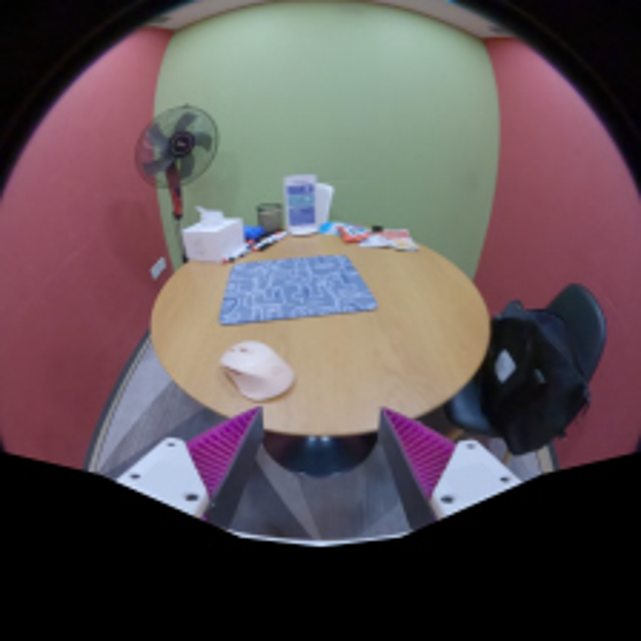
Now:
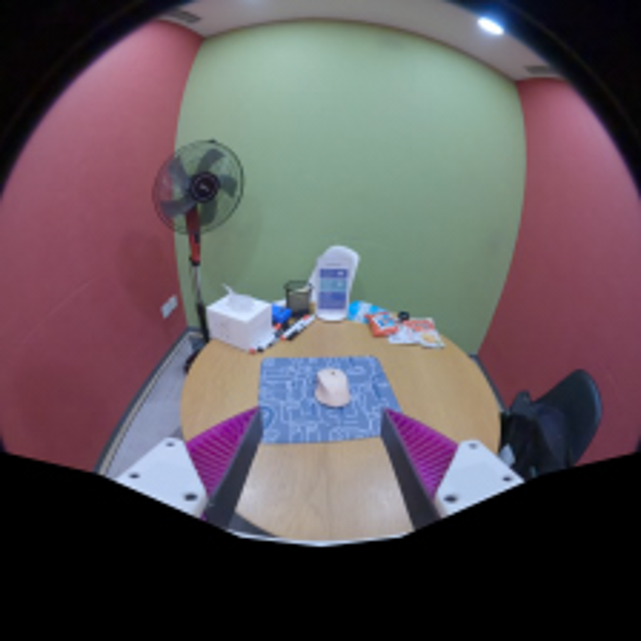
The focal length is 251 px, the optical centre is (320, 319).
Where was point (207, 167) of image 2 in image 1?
[183, 128]
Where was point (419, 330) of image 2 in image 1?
[392, 238]
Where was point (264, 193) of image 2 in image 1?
[240, 146]
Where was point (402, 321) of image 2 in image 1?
[374, 232]
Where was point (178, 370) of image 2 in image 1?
hidden
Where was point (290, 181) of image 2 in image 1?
[263, 133]
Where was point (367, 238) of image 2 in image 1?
[344, 177]
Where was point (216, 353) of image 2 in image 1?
[190, 269]
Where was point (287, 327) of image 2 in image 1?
[259, 241]
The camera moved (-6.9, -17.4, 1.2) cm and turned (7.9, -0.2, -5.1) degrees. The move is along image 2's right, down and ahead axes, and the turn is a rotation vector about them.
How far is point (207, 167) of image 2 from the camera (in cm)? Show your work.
Same point in image 1: (183, 128)
Lens distortion: too large to triangulate
Depth: about 87.4 cm
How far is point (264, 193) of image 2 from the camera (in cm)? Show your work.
Same point in image 1: (240, 146)
Lens distortion: too large to triangulate
Depth: about 133.3 cm
